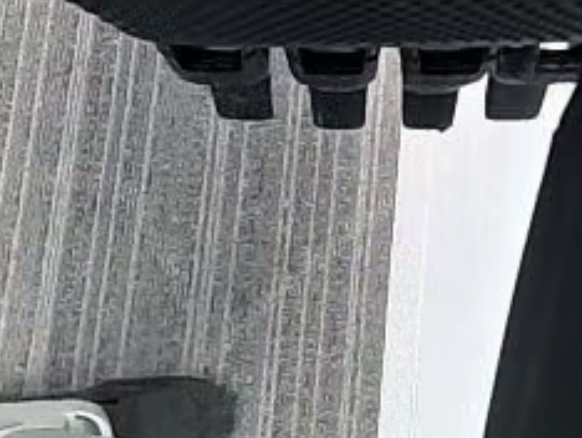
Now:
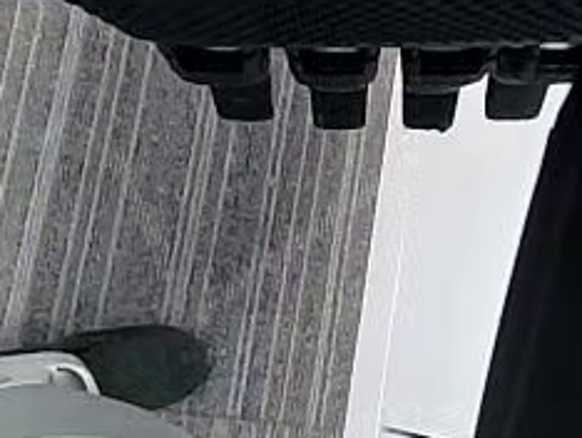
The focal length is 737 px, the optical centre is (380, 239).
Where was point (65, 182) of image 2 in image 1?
[79, 220]
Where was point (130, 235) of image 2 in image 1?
[148, 267]
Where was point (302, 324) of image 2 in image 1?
[326, 345]
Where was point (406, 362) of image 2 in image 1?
[436, 379]
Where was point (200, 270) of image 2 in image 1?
[220, 296]
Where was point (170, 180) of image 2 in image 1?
[184, 209]
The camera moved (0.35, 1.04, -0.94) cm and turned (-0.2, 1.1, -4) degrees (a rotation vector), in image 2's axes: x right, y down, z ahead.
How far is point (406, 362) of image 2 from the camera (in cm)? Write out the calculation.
Match in image 1: (436, 379)
Lens distortion: small
Corrected for the turn = (436, 379) rotated by (0.2, -1.1, 4) degrees = (412, 379)
Parallax in y = 379 − 362 = 17 px
Pixels from centre = 379 − 239 = 140 px
Depth = (focal length × move down − pixels from centre × move ahead) / parallax = (737 × 1.04 − 140 × (-0.94)) / 17 = (766.48 − (-131.6)) / 17 = 898.08 / 17 = 52.8 cm
